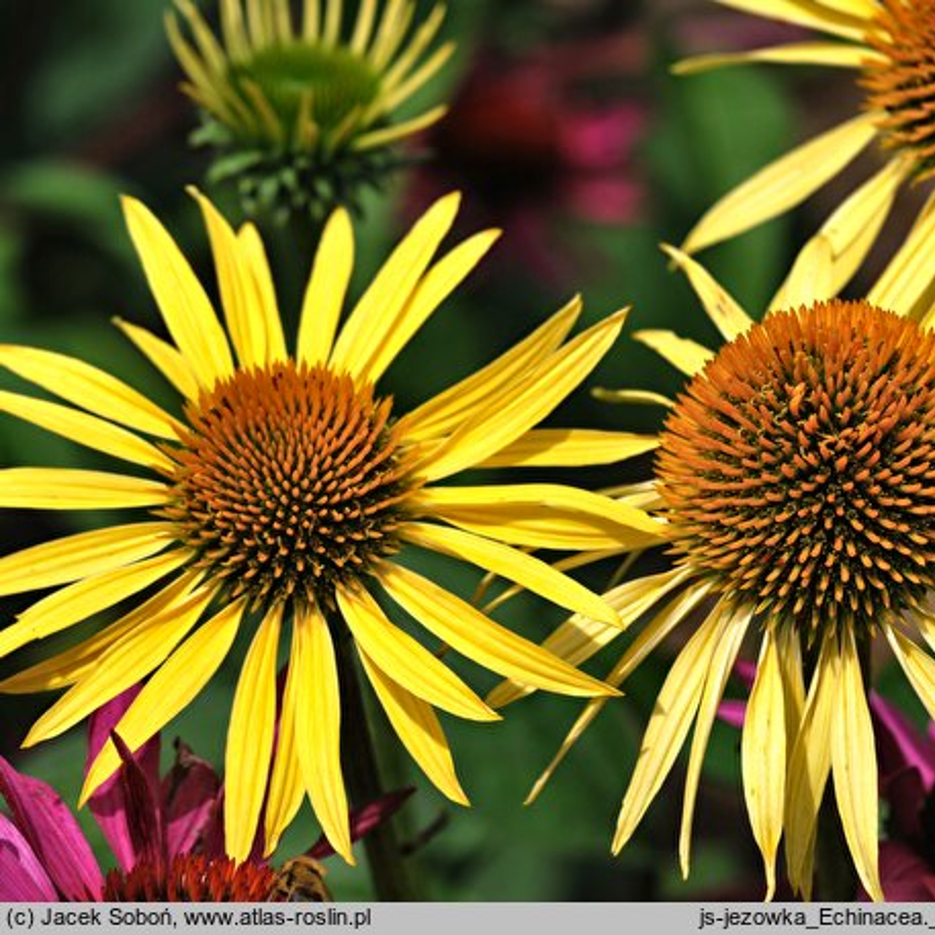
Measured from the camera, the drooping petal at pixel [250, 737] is 29 centimetres away.
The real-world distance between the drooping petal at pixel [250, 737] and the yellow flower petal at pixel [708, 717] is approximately 5 centimetres.
